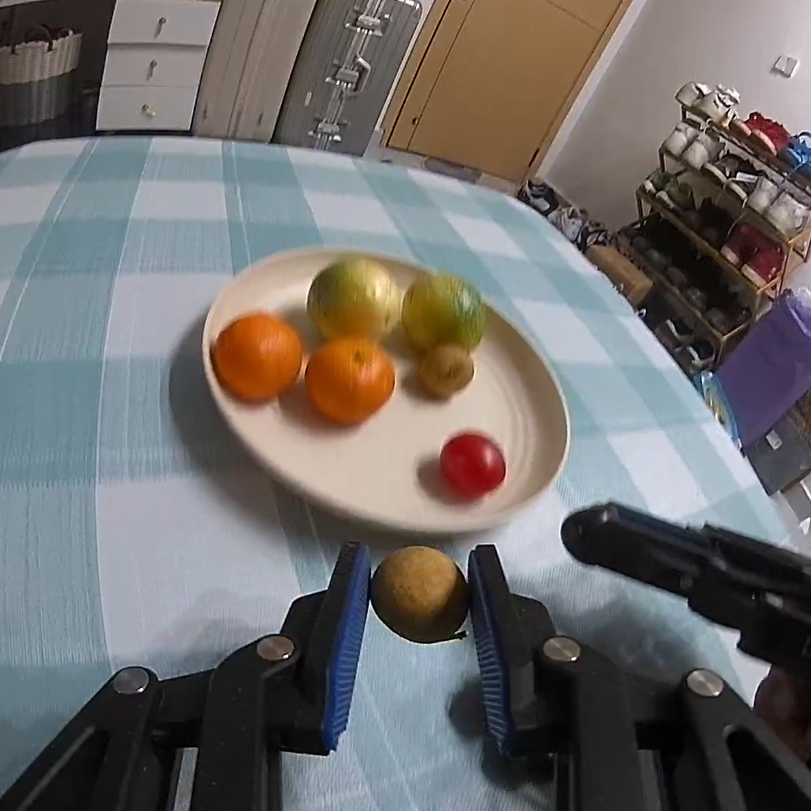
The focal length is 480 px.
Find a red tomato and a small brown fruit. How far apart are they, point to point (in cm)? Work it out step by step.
Red tomato: at (472, 467), depth ≈ 21.2 cm
Small brown fruit: at (421, 597), depth ≈ 11.4 cm
Difference in the image plane ≈ 3.4 cm
Depth difference = 21.2 − 11.4 = 9.8 cm
Total distance = √(difference in the image plane² + depth difference²) = √(3.4² + 9.8²) = 10.4 cm
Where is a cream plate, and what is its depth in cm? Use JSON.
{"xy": [377, 474], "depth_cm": 21.8}
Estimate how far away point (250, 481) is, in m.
0.19
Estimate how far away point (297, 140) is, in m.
1.40
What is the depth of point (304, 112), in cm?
132.2
